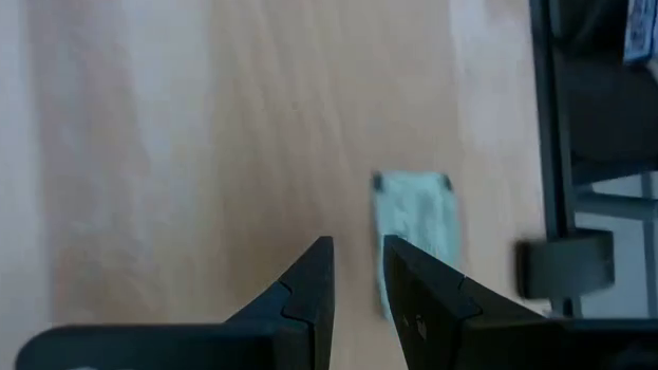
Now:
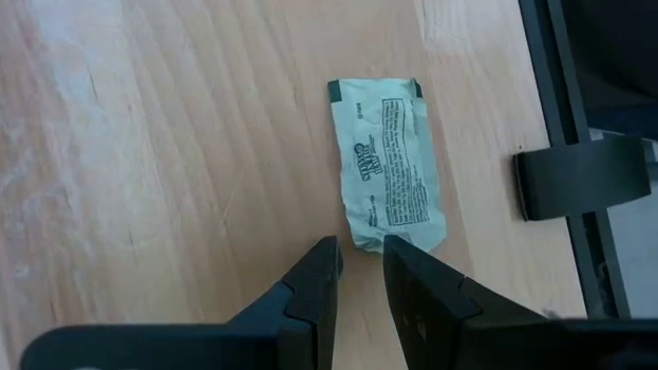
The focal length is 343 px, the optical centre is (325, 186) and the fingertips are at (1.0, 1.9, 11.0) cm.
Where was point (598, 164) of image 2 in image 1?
[580, 259]
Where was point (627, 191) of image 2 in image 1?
[599, 279]
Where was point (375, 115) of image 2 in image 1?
[411, 205]
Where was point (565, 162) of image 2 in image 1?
[557, 255]
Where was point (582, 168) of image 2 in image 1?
[569, 261]
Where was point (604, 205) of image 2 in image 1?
[579, 292]
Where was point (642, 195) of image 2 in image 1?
[608, 283]
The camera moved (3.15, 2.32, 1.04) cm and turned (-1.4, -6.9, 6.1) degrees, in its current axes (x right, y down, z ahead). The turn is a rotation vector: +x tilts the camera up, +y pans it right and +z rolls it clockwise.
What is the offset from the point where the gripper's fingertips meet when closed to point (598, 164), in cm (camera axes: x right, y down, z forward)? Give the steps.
In image 1: (580, 259)
Lens distortion: small
Without the rotation = (580, 259) rotated by (1.4, 6.9, -6.1) degrees = (656, 225)
Shift in y = 225 - 164 = 61 px
Pixels from centre = 225 - 186 = 39 px
Depth = (focal length * move down - pixels from centre * move ahead) / shift = (343 * 2.32 - 39 * 1.04) / 61 = (795.76 - 40.56) / 61 = 755.2 / 61 = 12.4 cm
Right of the camera = (x - centre x) * depth / focal length = (598 - 325) * 12.4 / 343 = 9.9 cm
Down from the camera = (y - centre y) * depth / focal length = (164 - 186) * 12.4 / 343 = -0.8 cm
From the fingertips = (right, down, depth) - fingertips = (9.9, -0.8, 12.4) - (1.0, 1.9, 11.0) = (8.9, -2.7, 1.4) cm
Between the fingers? no
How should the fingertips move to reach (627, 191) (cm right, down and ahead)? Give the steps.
In image 1: (599, 279)
Lens distortion: small
Without the rotation = (599, 279) rotated by (1.4, 6.9, -6.1) degrees = (682, 245)
Shift in x = 682 - 627 = 55 px
Pixels from centre = 682 - 325 = 357 px
Depth = (focal length * move right - pixels from centre * move ahead) / shift = (343 * 3.15 - 357 * 1.04) / 55 = (1080.45 - 371.28) / 55 = 709.17 / 55 = 12.9 cm
Right of the camera = (x - centre x) * depth / focal length = (627 - 325) * 12.9 / 343 = 11.4 cm
Down from the camera = (y - centre y) * depth / focal length = (191 - 186) * 12.9 / 343 = 0.2 cm
From the fingertips = (right, down, depth) - fingertips = (11.4, 0.2, 12.9) - (1.0, 1.9, 11.0) = (10.4, -1.7, 1.9) cm
Between the fingers? no
